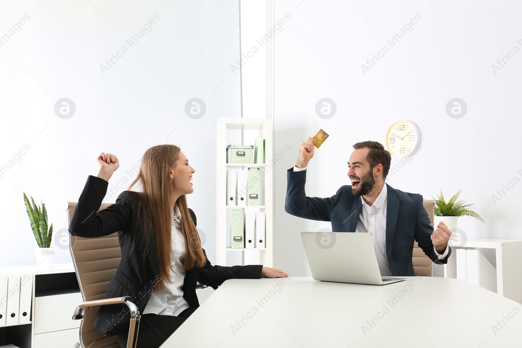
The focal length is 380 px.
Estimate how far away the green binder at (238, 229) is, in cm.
339.3
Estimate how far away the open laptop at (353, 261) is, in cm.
136.3
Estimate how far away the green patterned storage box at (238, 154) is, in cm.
346.1
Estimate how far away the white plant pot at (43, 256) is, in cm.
275.0
